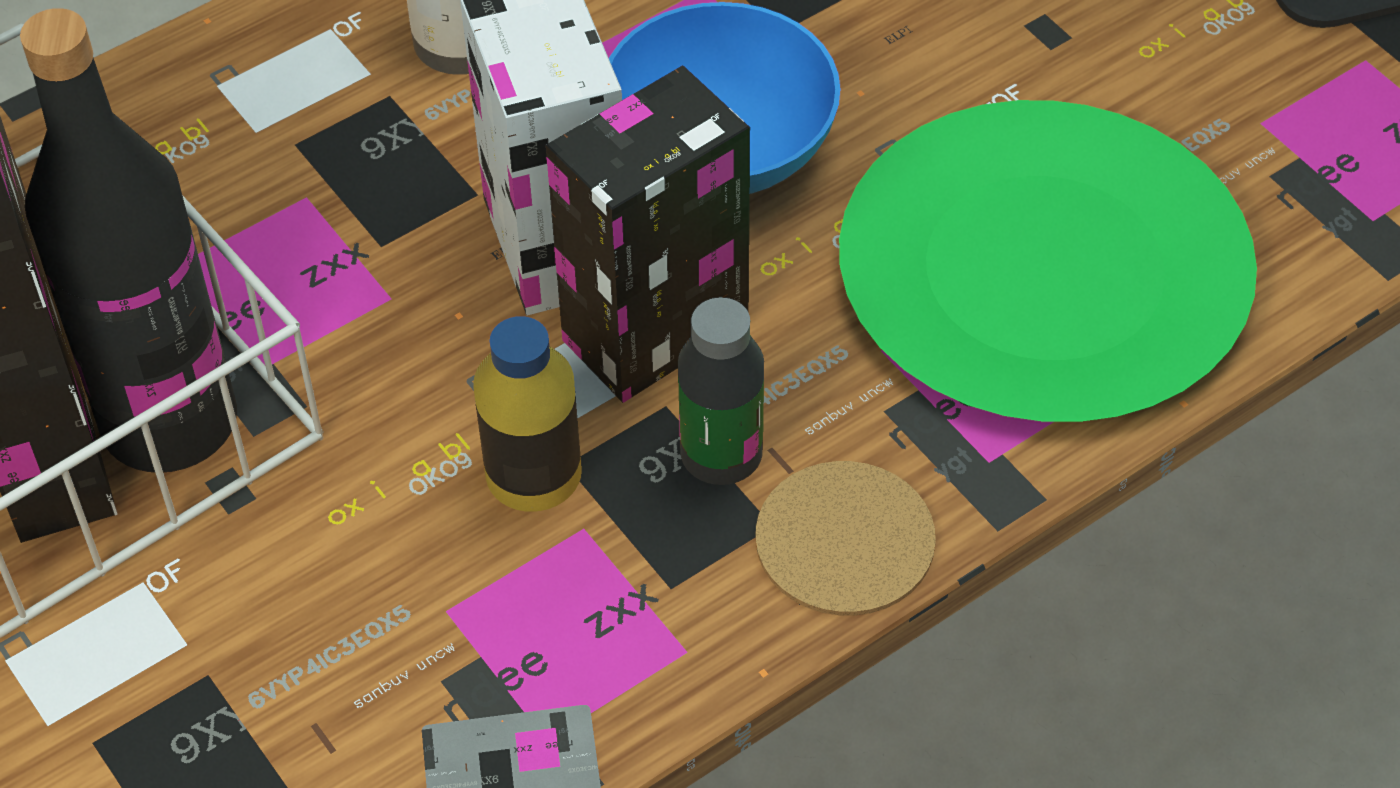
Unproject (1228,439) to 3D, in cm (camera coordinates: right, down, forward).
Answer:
(50.1, 4.3, 244.9)

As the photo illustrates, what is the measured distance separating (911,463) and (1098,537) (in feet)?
3.33

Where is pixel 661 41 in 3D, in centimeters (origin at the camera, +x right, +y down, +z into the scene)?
(-2.3, -21.1, 154.6)

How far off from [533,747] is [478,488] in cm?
16.3

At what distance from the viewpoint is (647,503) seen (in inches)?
54.78

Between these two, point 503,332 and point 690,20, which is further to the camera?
point 690,20

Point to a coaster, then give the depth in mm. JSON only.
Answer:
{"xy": [845, 538], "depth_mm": 1372}

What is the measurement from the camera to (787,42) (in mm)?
1542

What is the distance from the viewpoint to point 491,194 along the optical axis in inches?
58.17

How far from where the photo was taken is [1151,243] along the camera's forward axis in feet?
4.89

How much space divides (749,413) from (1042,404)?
0.561 ft

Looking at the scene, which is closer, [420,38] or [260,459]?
[260,459]

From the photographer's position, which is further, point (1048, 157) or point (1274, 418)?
point (1274, 418)

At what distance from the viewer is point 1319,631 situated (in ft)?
7.62

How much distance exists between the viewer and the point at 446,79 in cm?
157.8

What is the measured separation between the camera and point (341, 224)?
1.51m

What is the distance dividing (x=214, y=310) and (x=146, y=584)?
0.18 meters

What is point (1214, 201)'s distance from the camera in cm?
149.6
